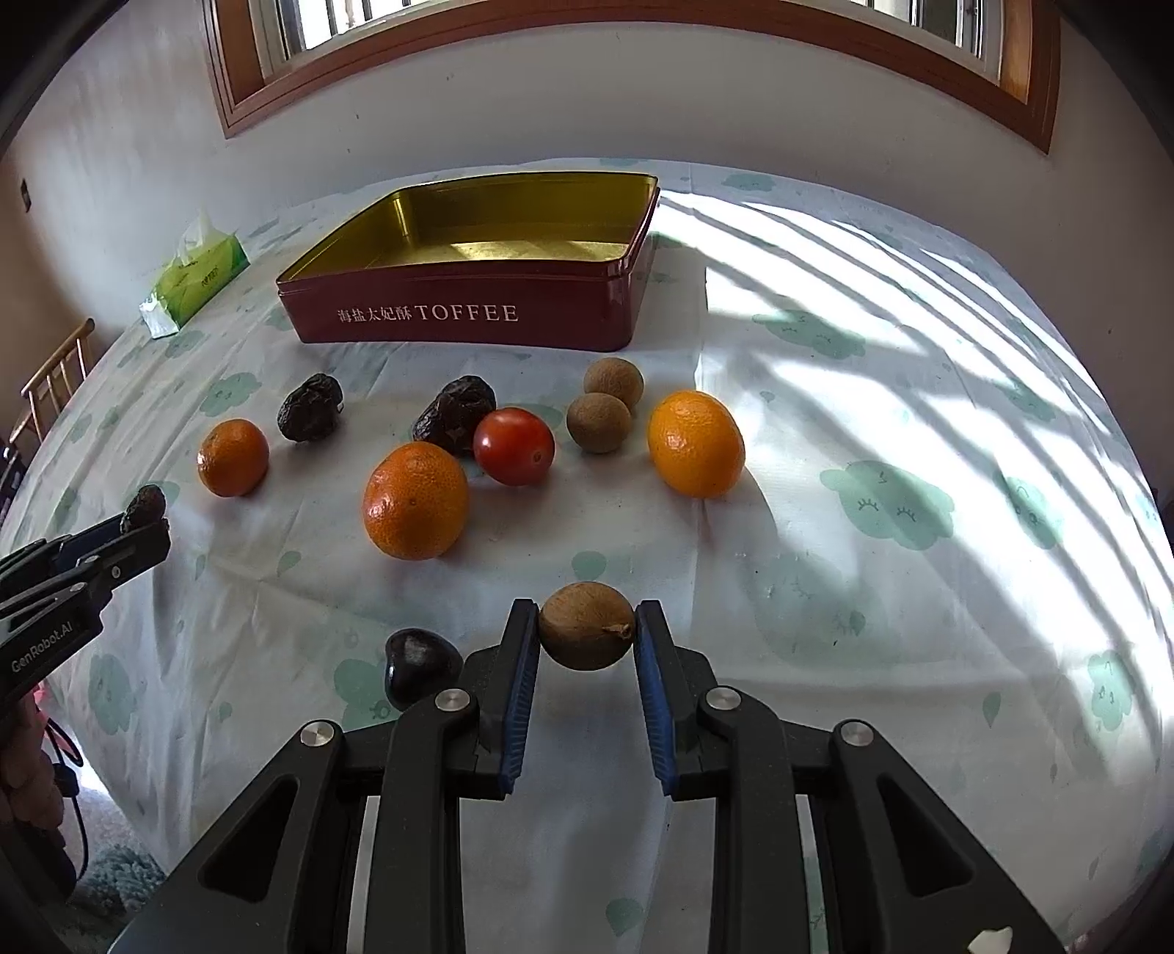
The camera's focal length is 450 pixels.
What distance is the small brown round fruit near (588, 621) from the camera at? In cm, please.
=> approx. 11.0 centimeters
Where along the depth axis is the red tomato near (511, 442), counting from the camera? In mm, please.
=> approx. 160 millimeters
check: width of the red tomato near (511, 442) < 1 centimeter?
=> no
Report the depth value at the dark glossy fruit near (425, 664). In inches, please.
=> approx. 4.7 inches
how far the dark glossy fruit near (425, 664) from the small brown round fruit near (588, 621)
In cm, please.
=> approx. 5.1 centimeters
